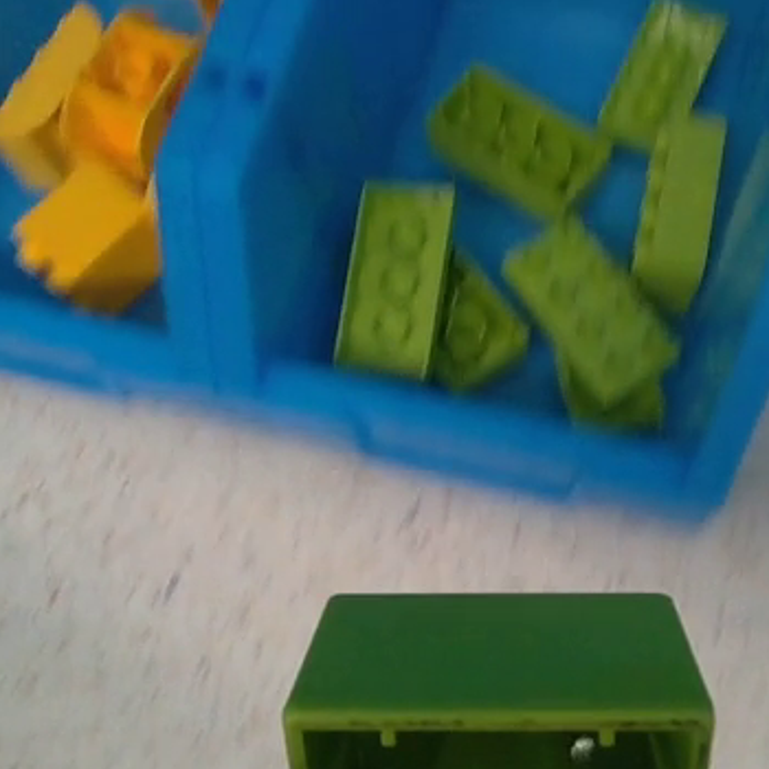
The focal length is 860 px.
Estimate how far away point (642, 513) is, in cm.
30.3
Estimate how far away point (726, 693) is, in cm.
28.6
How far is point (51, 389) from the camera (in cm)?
31.6
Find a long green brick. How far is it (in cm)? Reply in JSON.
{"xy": [671, 58], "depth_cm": 33.8}
